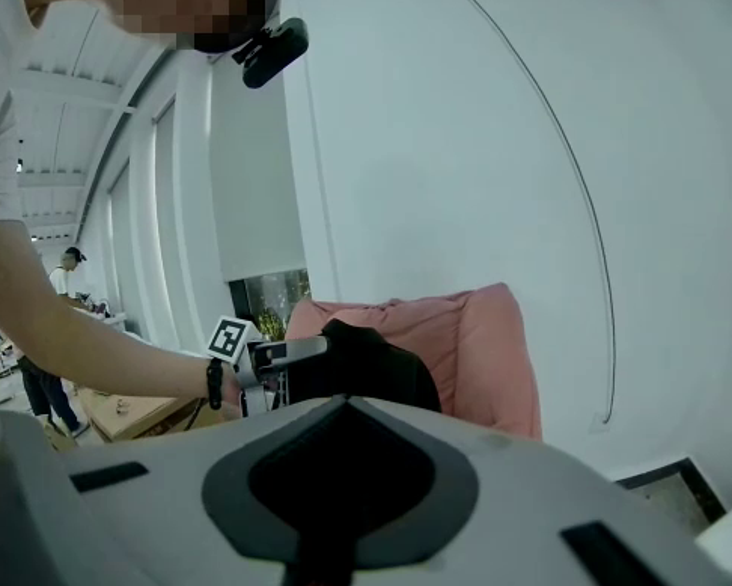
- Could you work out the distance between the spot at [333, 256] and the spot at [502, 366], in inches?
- It comes to 21.4in.
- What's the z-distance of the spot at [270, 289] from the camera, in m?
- I'd estimate 1.336m.
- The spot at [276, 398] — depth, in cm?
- It's 28.4cm away.
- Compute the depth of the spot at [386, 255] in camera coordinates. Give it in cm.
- That's 64.8cm.
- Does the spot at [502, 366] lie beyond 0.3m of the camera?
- yes
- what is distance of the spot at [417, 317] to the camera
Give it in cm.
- It's 57.2cm away.
